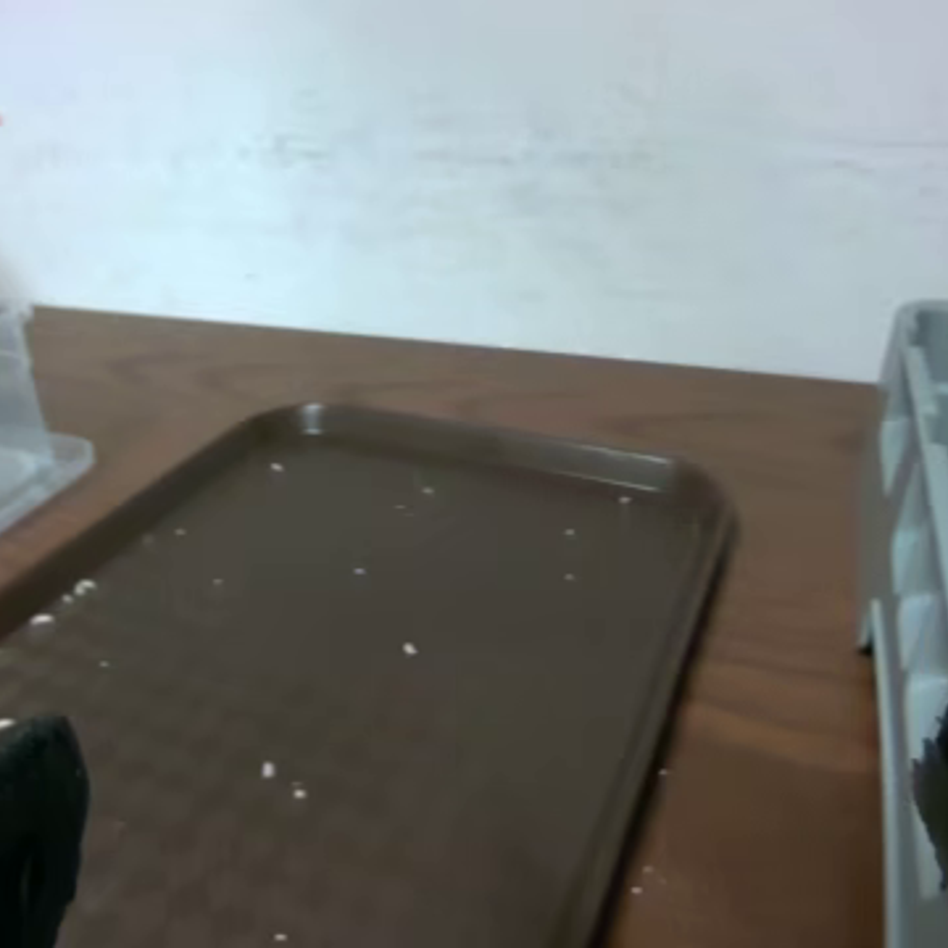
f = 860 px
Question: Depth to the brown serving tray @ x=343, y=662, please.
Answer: 14.2 inches.

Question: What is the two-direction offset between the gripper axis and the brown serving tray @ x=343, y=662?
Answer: 2.5 inches left, 6.0 inches down.

